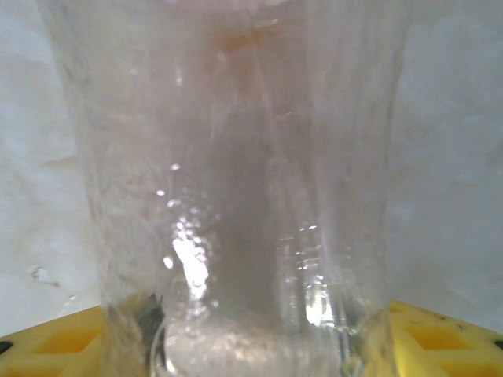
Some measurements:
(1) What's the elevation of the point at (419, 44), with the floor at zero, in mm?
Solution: Its height is 0 mm.
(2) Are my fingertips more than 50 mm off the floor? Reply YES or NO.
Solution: NO.
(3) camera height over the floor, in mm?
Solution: It's 114 mm up.
